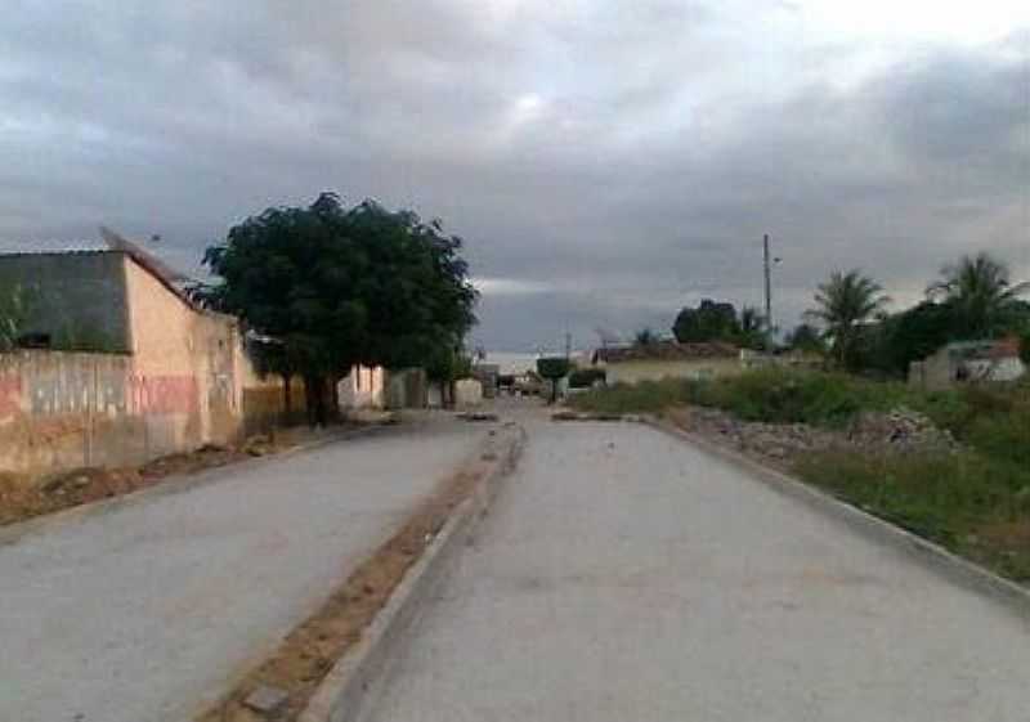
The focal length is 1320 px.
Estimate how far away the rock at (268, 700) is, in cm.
662.5
